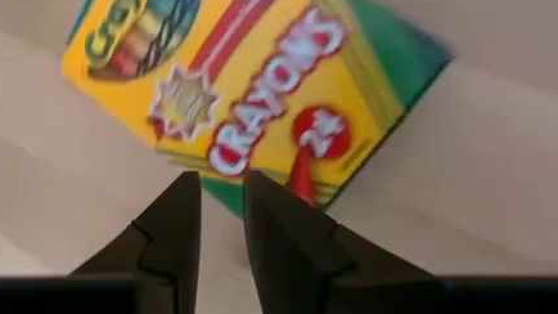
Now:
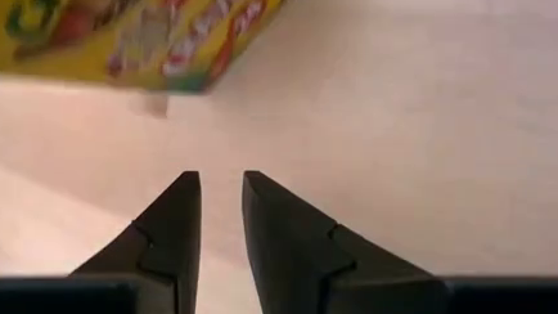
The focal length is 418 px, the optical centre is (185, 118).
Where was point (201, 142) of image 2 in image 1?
out of view
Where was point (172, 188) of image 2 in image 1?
on the gripper
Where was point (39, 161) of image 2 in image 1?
[75, 258]
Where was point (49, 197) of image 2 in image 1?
hidden
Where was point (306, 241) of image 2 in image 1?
on the gripper
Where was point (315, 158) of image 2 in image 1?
out of view
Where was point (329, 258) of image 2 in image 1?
on the gripper
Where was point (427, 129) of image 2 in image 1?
out of view
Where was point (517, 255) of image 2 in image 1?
out of view
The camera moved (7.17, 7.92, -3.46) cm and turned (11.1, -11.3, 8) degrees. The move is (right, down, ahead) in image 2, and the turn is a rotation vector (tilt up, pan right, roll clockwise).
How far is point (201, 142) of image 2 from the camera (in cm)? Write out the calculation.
In image 1: out of view, so can't triangulate
Estimated depth ≈ 15.9 cm
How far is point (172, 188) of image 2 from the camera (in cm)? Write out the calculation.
In image 1: it moves with the camera, so can't triangulate
Estimated depth ≈ 9.2 cm
